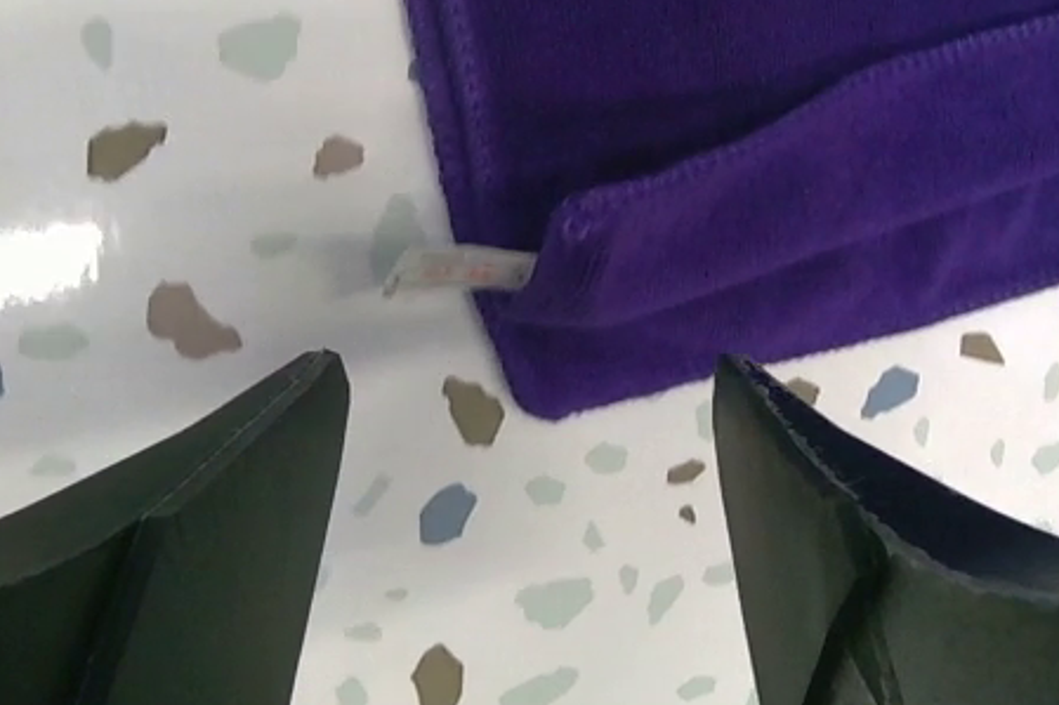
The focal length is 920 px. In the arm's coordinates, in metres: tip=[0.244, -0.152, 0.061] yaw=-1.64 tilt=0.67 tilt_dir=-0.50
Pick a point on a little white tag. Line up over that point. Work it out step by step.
Little white tag: at (439, 267)
Going straight down, the gripper lands at: (464, 287)
Offset right in the picture ≈ -0.004 m
Offset up in the picture ≈ 0.005 m
Picture right, in the arm's axes = (cos(yaw), sin(yaw)) = (cos(-1.64), sin(-1.64)) = (-0.069, -0.998)
Picture up, in the arm's axes = (-sin(yaw), cos(yaw)) = (0.998, -0.069)
Move = offset right × picture right + offset up × picture up = -0.004 × (-0.069, -0.998) + 0.005 × (0.998, -0.069) = (0.005, 0.004) m
Target = tip + move = (0.244, -0.152) + (0.005, 0.004) = (0.249, -0.148) m
Distance to move = √(0.005² + 0.004²) = 0.006 m
Lined up to begin with (within 0.02 m)? 0.006 < 0.02, so yes
